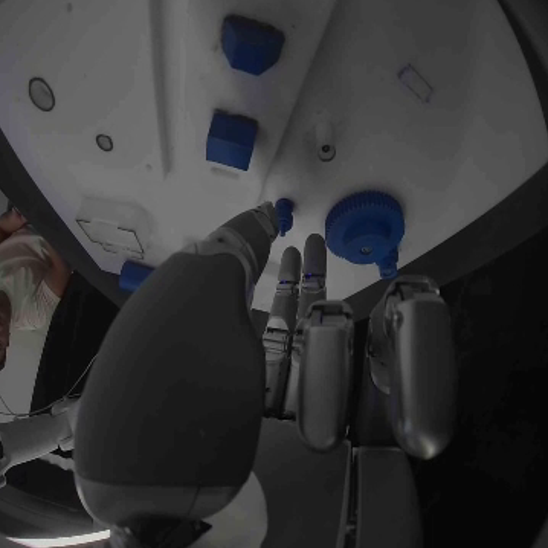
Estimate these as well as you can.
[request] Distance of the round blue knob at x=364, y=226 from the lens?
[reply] Around 13.4 cm.
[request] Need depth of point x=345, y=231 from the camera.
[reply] Around 14.5 cm.
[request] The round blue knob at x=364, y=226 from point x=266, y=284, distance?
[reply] Around 14.0 cm.
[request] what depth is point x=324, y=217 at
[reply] Around 15.5 cm.
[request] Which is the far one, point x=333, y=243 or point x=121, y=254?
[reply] Point x=121, y=254.
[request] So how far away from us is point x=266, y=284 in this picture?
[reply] Around 25.1 cm.
